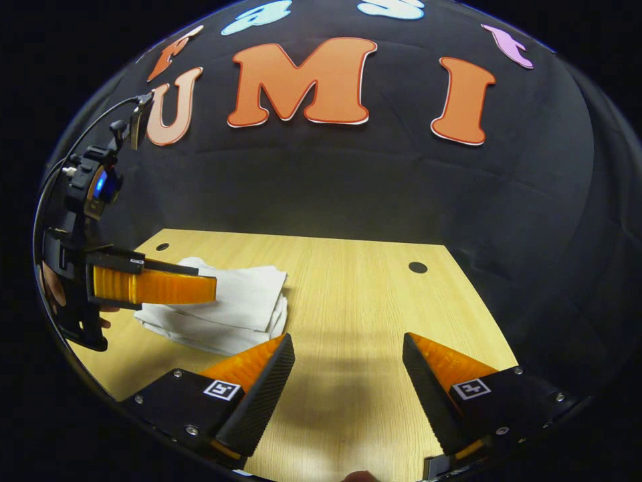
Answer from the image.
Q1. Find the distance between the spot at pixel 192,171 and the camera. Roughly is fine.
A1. I'd say 57 cm.

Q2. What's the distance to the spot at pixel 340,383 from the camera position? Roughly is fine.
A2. Roughly 25 cm.

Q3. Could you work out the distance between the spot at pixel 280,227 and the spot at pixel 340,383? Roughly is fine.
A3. Close to 52 cm.

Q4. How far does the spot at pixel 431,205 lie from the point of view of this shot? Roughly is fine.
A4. Its depth is about 53 cm.

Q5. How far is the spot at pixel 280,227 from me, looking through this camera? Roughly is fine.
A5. Somewhere near 66 cm.

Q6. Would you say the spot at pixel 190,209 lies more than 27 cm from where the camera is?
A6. yes

